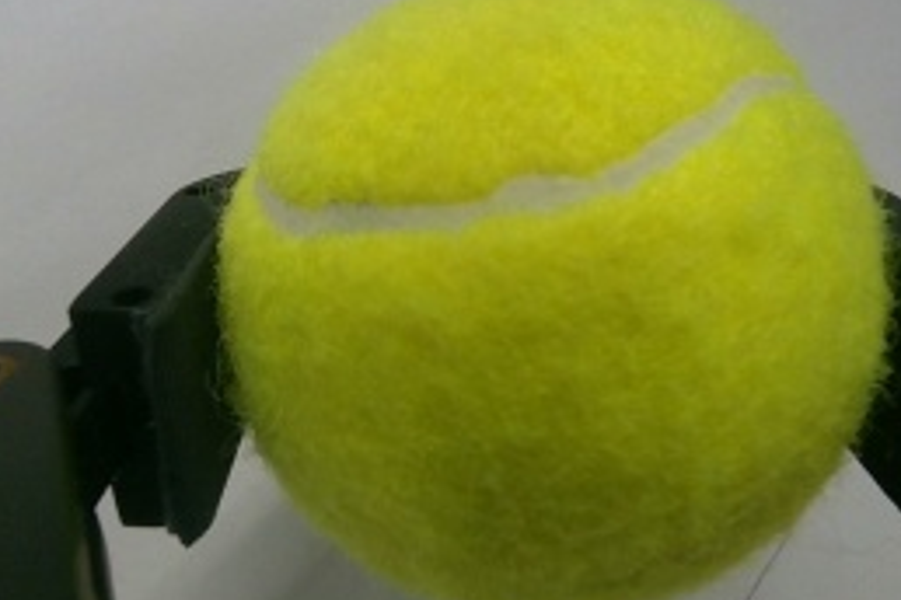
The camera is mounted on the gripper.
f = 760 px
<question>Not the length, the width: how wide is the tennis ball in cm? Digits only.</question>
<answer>6.6</answer>
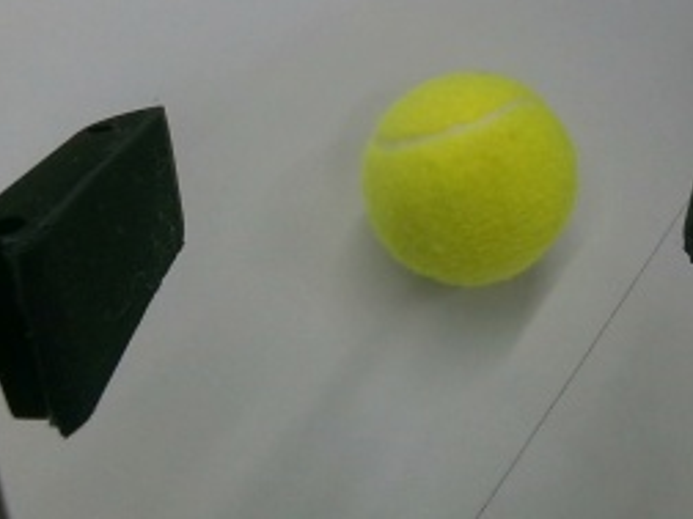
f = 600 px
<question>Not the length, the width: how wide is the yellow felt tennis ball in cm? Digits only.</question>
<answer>6.2</answer>
